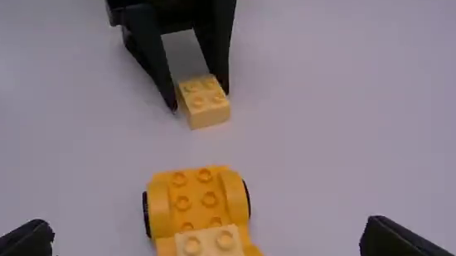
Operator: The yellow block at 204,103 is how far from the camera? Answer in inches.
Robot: about 9.7 inches
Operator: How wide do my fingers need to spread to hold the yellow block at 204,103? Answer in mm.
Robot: about 35 millimetres
